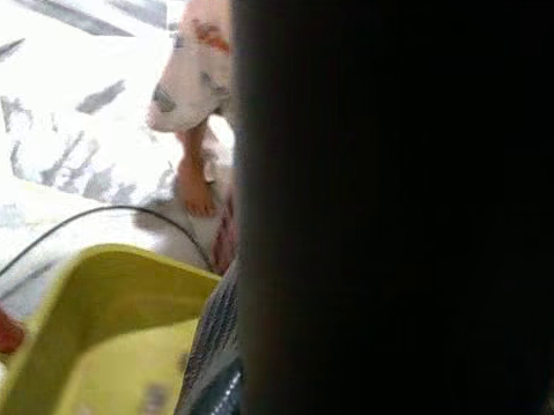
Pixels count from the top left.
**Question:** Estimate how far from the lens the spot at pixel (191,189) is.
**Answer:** 38.1 inches

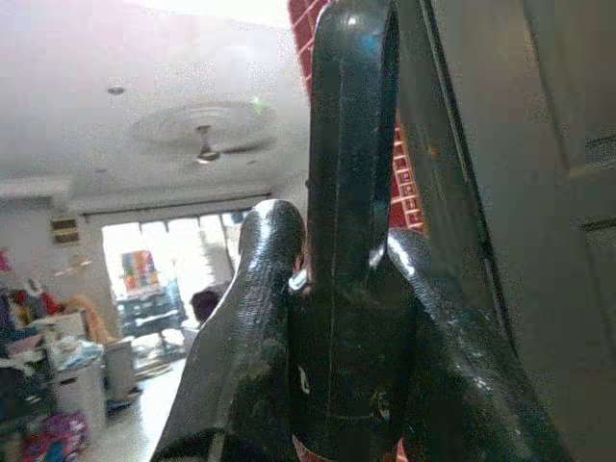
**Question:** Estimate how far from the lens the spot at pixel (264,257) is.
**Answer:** 3.0 inches

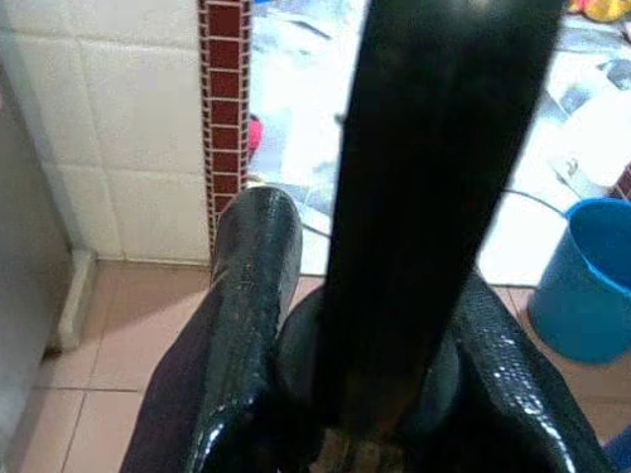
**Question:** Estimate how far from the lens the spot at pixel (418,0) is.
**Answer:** 2.1 inches

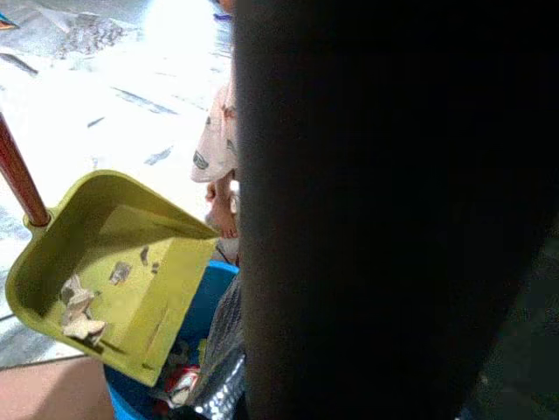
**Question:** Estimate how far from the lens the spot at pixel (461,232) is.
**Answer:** 2.3 inches

